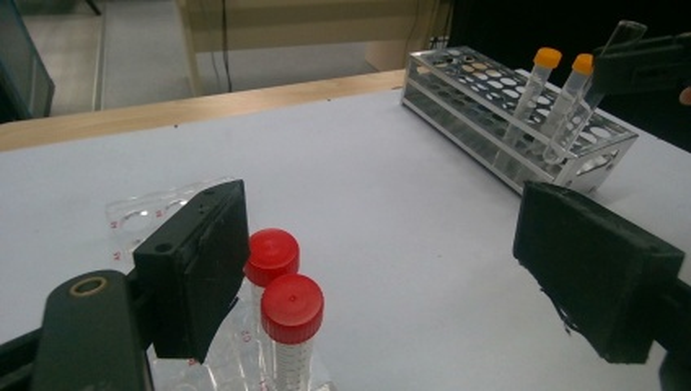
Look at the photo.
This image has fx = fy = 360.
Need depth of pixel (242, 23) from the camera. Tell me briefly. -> From the lens, pixel (242, 23) is about 1.415 m away.
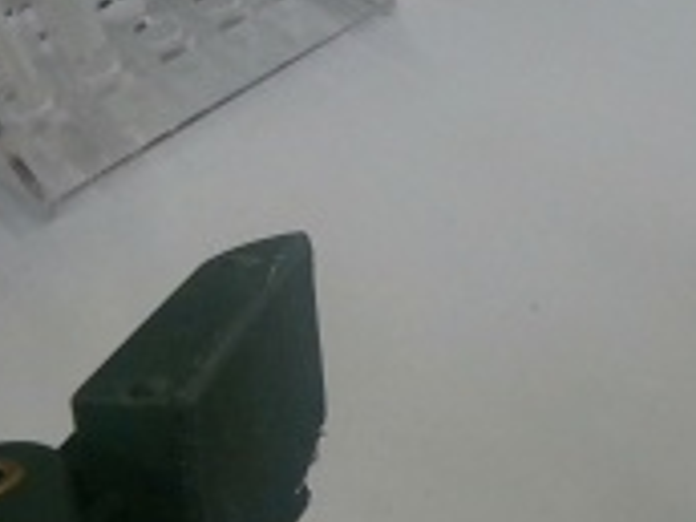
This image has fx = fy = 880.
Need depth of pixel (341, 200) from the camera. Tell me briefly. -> From the lens, pixel (341, 200) is about 0.289 m away.
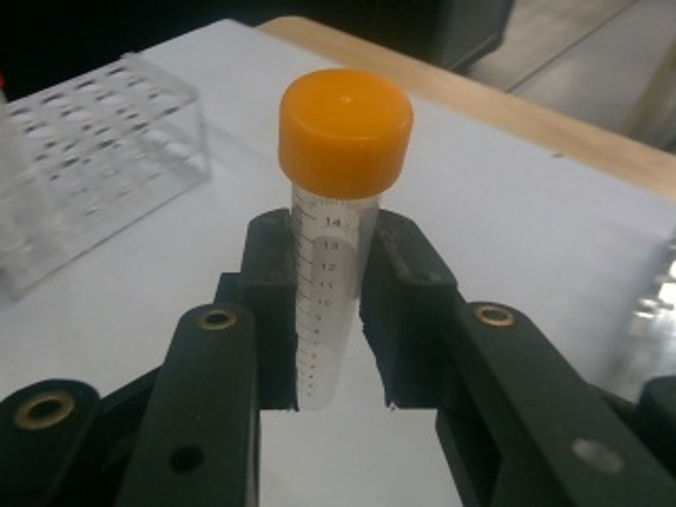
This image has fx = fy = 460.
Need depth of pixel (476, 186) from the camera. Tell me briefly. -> From the lens, pixel (476, 186) is about 0.350 m away.
